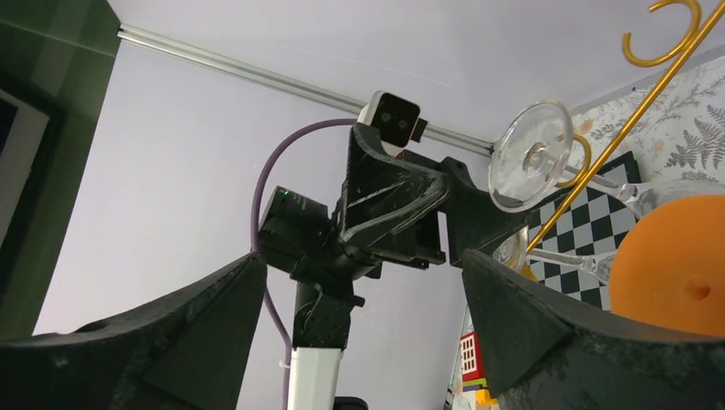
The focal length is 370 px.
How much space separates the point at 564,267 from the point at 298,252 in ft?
1.601

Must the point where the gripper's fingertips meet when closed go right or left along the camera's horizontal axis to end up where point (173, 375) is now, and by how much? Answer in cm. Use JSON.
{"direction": "left", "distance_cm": 3.9}

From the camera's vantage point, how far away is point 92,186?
0.806 meters

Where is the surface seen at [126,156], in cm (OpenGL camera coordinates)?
(-53.8, 11.8, -82.5)

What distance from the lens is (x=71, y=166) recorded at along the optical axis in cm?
199.7

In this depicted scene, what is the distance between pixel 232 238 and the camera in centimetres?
86.8

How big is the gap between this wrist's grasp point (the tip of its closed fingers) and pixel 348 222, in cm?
9.5

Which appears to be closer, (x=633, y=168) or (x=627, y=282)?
(x=627, y=282)

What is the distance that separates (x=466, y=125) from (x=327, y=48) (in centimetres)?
40.3

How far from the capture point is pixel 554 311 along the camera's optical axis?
0.082 meters

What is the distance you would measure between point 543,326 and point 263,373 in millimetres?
906

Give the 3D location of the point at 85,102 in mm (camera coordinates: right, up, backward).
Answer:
(-1555, 589, -2023)

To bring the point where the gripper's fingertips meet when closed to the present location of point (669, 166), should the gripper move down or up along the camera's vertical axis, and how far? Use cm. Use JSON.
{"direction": "up", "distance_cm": 7.9}

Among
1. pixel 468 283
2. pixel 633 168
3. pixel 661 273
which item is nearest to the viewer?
pixel 468 283

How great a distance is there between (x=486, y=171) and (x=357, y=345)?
0.587 meters

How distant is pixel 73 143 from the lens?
200.4cm

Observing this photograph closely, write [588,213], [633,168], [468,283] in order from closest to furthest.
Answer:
[468,283], [633,168], [588,213]

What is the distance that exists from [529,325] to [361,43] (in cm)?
68.2

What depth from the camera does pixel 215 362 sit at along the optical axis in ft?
0.318

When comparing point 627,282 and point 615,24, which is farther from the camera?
point 615,24

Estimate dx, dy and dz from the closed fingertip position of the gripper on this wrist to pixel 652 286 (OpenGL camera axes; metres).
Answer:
(0.126, -0.016, -0.011)

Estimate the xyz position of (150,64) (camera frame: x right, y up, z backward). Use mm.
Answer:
(-495, 334, -843)

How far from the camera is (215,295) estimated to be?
9.7 cm

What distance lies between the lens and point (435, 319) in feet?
3.201

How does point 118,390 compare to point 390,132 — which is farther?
point 390,132

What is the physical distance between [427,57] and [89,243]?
808 mm

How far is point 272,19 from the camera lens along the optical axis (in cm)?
66.7
